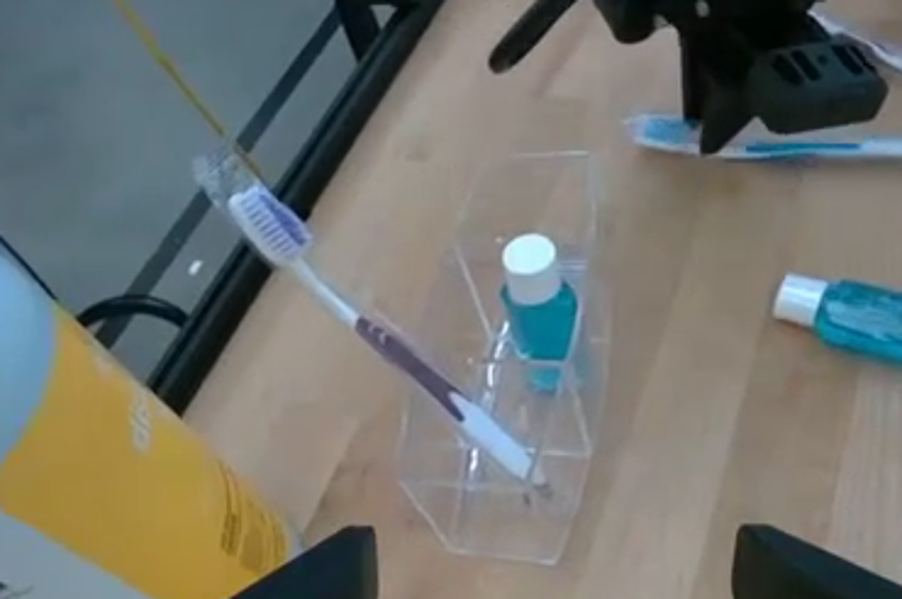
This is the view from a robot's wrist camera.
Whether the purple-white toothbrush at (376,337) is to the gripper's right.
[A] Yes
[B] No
B
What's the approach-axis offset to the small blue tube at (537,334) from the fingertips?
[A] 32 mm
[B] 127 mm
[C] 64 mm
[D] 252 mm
D
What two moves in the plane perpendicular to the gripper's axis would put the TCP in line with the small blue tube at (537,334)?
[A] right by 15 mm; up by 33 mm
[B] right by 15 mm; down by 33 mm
B
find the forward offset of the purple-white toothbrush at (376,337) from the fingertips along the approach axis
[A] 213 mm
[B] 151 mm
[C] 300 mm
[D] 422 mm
A
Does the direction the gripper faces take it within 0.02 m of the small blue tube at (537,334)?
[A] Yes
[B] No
B
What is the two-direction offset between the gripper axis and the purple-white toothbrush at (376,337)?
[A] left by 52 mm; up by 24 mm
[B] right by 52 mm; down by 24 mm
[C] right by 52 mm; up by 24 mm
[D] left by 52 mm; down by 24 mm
D
